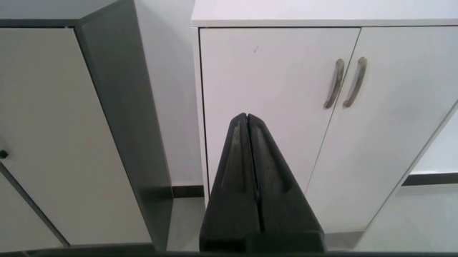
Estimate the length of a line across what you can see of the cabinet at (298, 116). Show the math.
Real size ≈ 45.2 cm
Edge pixels: (202, 116), (446, 116)
Apparent size = 446 - 202 = 244 px
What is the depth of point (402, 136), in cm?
46.1
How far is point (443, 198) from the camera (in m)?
0.93
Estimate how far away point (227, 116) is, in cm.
40.5
